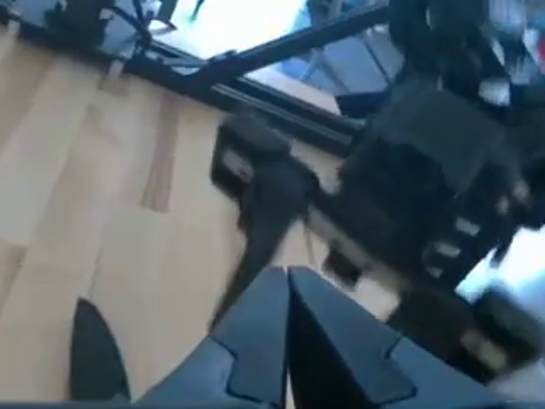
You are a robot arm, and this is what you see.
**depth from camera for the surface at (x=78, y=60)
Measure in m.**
0.553

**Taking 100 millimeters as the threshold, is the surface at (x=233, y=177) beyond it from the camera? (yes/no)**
Yes.

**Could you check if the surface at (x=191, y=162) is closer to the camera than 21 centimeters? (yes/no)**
No.

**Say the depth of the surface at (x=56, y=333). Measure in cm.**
30.3

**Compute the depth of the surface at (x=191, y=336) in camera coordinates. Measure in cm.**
34.7

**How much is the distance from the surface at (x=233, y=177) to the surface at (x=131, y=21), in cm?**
36.4

